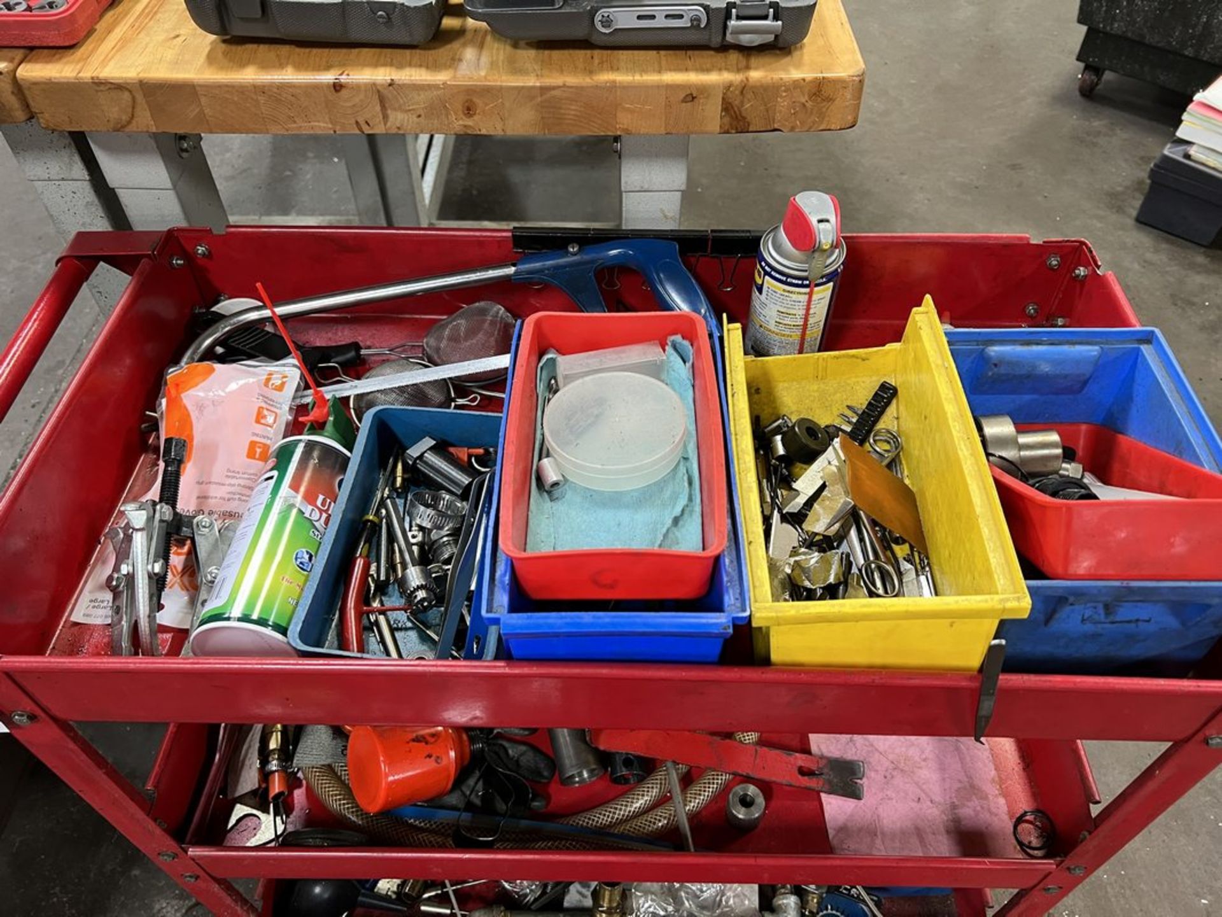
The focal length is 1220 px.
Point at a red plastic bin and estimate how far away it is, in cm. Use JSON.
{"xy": [519, 469], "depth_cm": 71.6}
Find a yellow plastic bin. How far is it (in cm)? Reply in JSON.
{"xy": [939, 502], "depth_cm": 75.8}
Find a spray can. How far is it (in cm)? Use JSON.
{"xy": [276, 544], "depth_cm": 76.5}
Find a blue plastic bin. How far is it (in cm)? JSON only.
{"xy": [625, 618], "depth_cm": 66.2}
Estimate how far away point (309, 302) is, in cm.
93.0
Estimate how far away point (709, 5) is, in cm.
80.8
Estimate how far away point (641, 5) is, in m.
0.81
